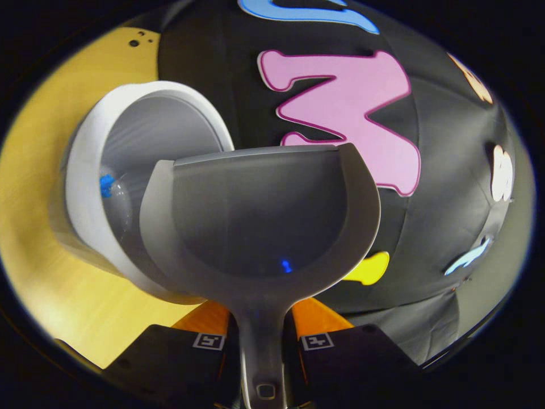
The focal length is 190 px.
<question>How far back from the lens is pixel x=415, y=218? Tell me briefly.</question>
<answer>Looking through the camera, pixel x=415, y=218 is about 381 millimetres away.</answer>
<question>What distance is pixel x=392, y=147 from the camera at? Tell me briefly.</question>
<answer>Pixel x=392, y=147 lies at roughly 321 millimetres from the camera.</answer>
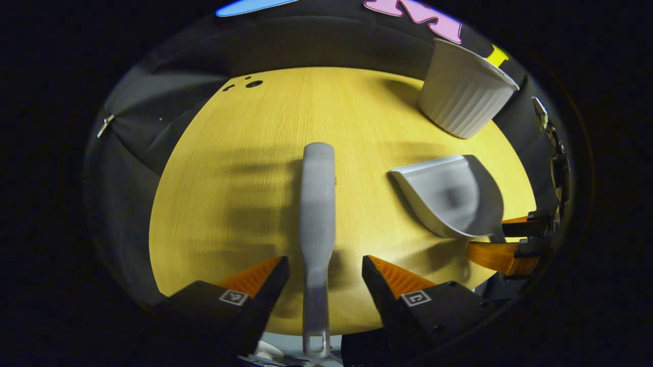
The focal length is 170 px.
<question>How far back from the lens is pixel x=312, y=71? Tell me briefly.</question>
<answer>Looking through the camera, pixel x=312, y=71 is about 411 millimetres away.</answer>
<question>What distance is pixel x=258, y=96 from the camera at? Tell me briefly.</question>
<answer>Pixel x=258, y=96 lies at roughly 332 millimetres from the camera.</answer>
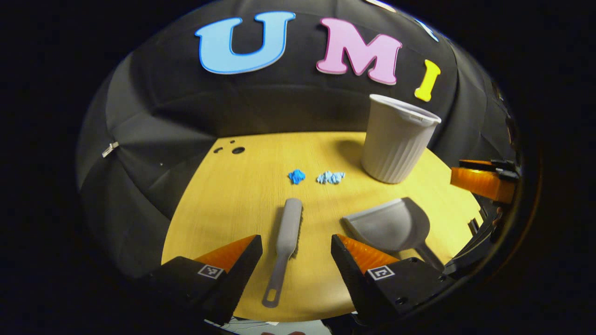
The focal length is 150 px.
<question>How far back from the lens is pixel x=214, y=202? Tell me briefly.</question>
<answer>Looking through the camera, pixel x=214, y=202 is about 361 millimetres away.</answer>
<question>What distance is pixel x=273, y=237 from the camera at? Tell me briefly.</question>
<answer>Pixel x=273, y=237 lies at roughly 286 millimetres from the camera.</answer>
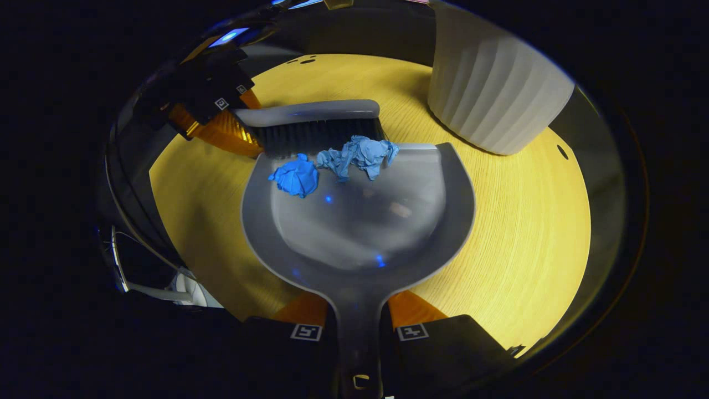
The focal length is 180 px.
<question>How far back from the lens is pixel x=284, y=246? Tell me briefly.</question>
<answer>Looking through the camera, pixel x=284, y=246 is about 162 millimetres away.</answer>
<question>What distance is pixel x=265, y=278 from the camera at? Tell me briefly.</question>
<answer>Pixel x=265, y=278 lies at roughly 171 millimetres from the camera.</answer>
